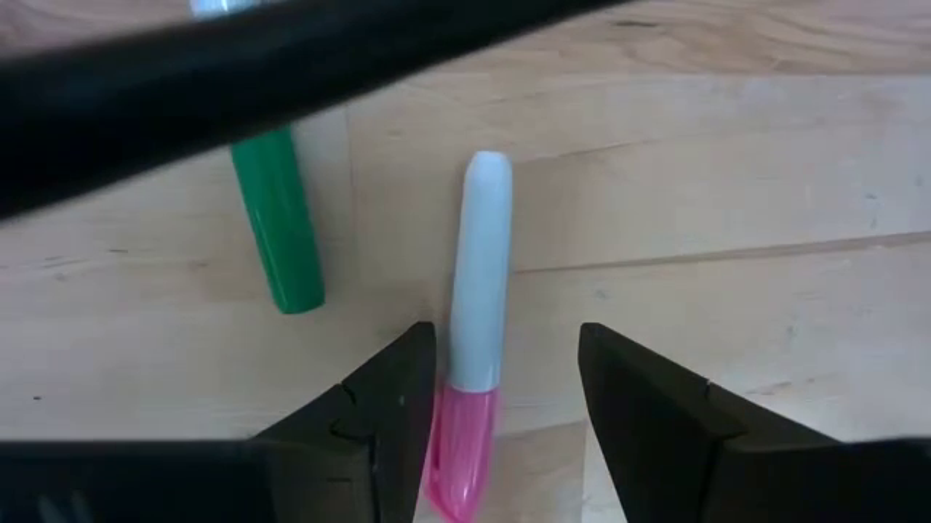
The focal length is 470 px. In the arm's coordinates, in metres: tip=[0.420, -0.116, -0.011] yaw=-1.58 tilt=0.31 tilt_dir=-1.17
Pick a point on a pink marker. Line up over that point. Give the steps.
Pink marker: at (467, 398)
Going straight down, the gripper lands at: (512, 348)
Error right in the picture ≈ -0.013 m
Error up in the picture ≈ -0.006 m
Picture right, in the arm's axes = (cos(yaw), sin(yaw)) = (cos(-1.58), sin(-1.58)) = (-0.009, -1.000)
Picture up, in the arm's axes = (-sin(yaw), cos(yaw)) = (1.000, -0.009)
Move = error right × picture right + error up × picture up = -0.013 × (-0.009, -1.000) + (-0.006) × (1.000, -0.009) = (-0.006, 0.013) m
New position = tip + move = (0.420, -0.116) + (-0.006, 0.013) = (0.414, -0.103) m
Length of the move = √((-0.006)² + 0.013²) = 0.014 m
Lined up to begin with (within 0.02 m)? 0.014 < 0.02, so yes
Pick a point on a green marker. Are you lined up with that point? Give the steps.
Green marker: at (264, 154)
Going straight down, the gripper lands at: (512, 348)
Error right in the picture ≈ -0.047 m
Error up in the picture ≈ 0.044 m
Picture right, in the arm's axes = (cos(yaw), sin(yaw)) = (cos(-1.58), sin(-1.58)) = (-0.009, -1.000)
Picture up, in the arm's axes = (-sin(yaw), cos(yaw)) = (1.000, -0.009)
Move = error right × picture right + error up × picture up = -0.047 × (-0.009, -1.000) + 0.044 × (1.000, -0.009) = (0.044, 0.047) m
New position = tip + move = (0.420, -0.116) + (0.044, 0.047) = (0.464, -0.069) m
Length of the move = √(0.044² + 0.047²) = 0.064 m
Lined up (within 0.02 m)? 0.064 ≥ 0.02, so no
